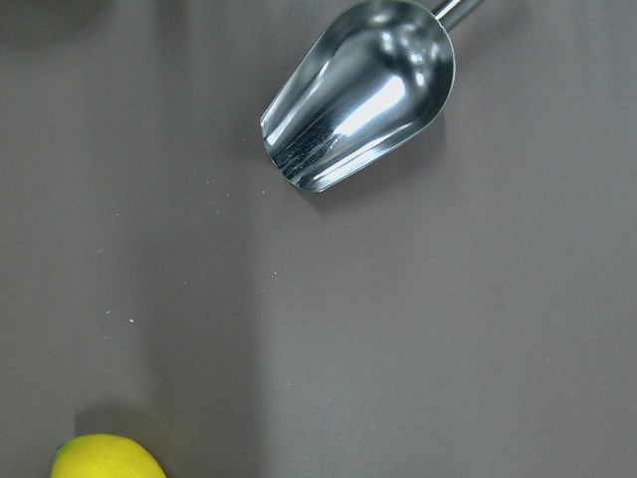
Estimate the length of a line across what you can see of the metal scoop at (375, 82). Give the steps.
Real size ≈ 9.4 cm
Endpoints: (320, 36), (426, 124)
Apparent size = √((426 - 320)² + (124 - 36)²) = 138 px
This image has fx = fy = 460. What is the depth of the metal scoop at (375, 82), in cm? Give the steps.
Distance = focal length · real size / apparent size = 460 · 9.4 / 138 = 31.3 cm
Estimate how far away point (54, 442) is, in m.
0.36
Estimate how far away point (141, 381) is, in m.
0.36
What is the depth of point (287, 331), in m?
0.35
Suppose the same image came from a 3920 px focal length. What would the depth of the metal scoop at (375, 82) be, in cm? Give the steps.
Distance = focal length · real size / apparent size = 3920 · 9.4 / 138 = 267.0 cm
